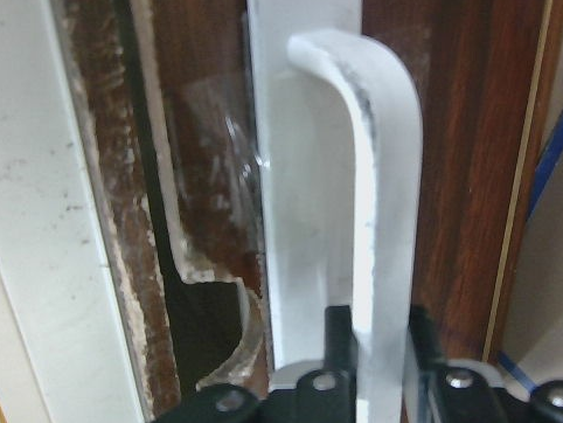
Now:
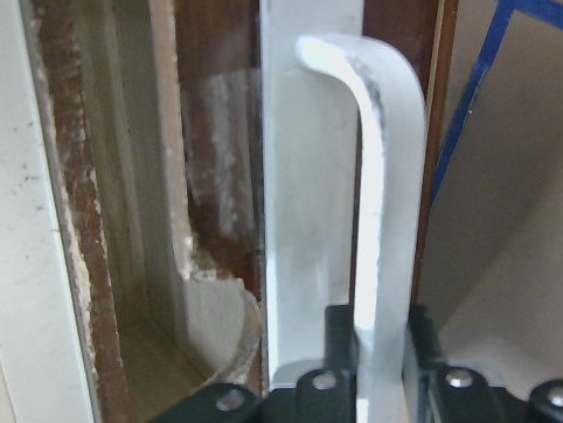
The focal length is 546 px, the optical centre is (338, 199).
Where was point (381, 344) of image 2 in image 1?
moved
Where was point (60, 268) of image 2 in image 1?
[111, 307]
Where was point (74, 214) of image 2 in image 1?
[124, 249]
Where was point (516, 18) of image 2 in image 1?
out of view
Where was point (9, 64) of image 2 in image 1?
[40, 74]
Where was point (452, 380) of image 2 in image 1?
on the gripper
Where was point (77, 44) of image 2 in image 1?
[121, 47]
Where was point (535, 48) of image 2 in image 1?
out of view
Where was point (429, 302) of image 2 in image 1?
[522, 315]
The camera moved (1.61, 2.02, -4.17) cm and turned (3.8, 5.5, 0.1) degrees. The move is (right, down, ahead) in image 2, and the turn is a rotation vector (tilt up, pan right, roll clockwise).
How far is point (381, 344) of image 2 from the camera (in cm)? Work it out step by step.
Same point in image 1: it moved, so can't triangulate
Depth by eye ≈ 13.6 cm
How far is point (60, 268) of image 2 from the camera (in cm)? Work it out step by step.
Same point in image 1: (111, 307)
Lens distortion: small
Corrected for the turn = (111, 307) rotated by (-3.8, -5.5, -0.1) degrees = (43, 352)
Parallax in y = 352 - 268 = 84 px
Pixels from centre = 352 - 199 = 153 px
Depth = (focal length · move down - pixels from centre · move ahead) / parallax = (546 · 2.02 - 153 · (-4.17)) / 84 = (1102.92 - (-638.01)) / 84 = 1740.93 / 84 = 20.7 cm
